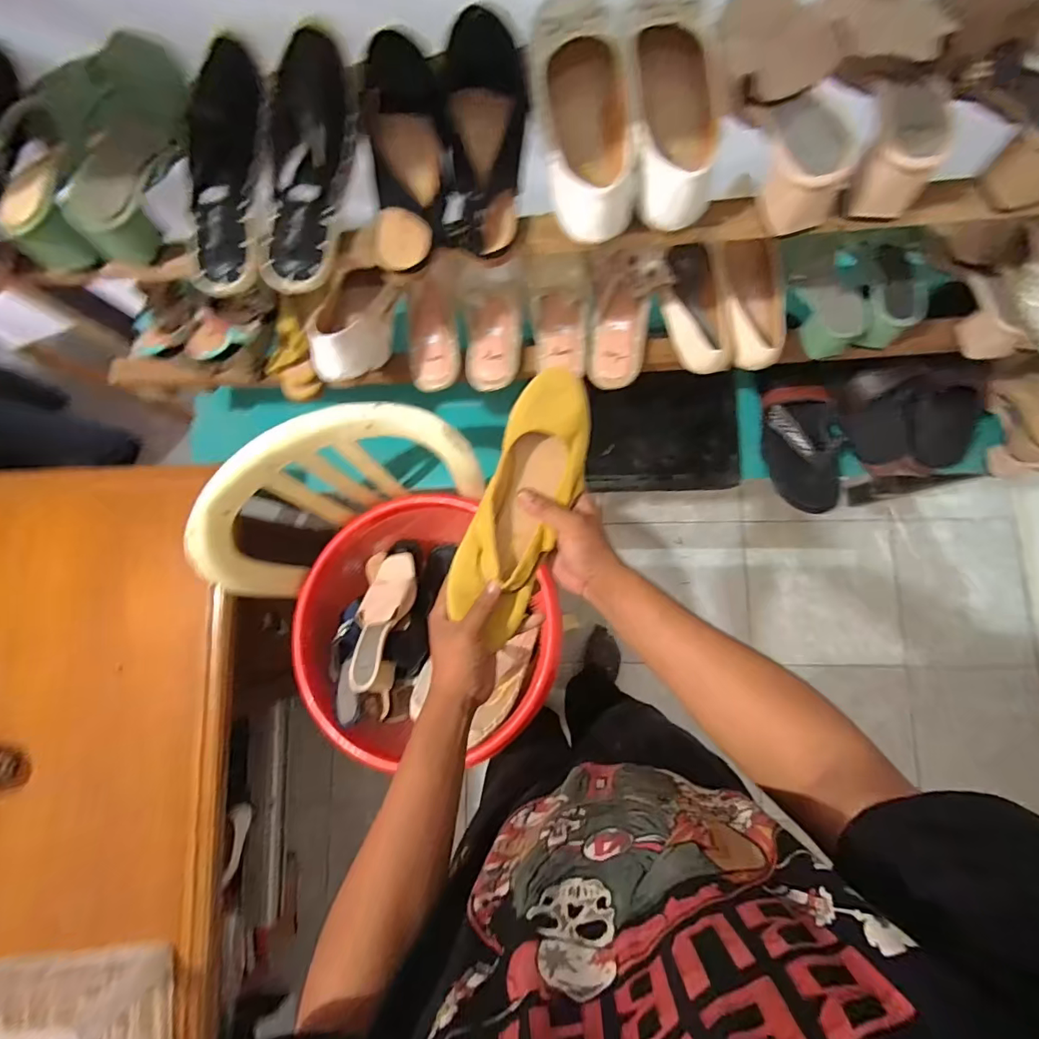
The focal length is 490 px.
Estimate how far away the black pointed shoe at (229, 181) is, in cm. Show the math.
Edges: (229, 34), (214, 297)
True size across the view ≈ 24.8 cm
Size in the image = √((229 − 214)² + (297 − 34)²) = 263 px
Distance from the camera = focal length × true size ÷ size in the image = 490 × 24.8 ÷ 263 = 46.2 cm
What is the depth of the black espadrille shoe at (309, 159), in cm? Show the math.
Edges: (316, 25), (305, 294)
True size across the view ≈ 25.1 cm
Size in the image = √((316 − 305)² + (294 − 25)²) = 269 px
Distance from the camera = focal length × true size ÷ size in the image = 490 × 25.1 ÷ 269 = 45.7 cm
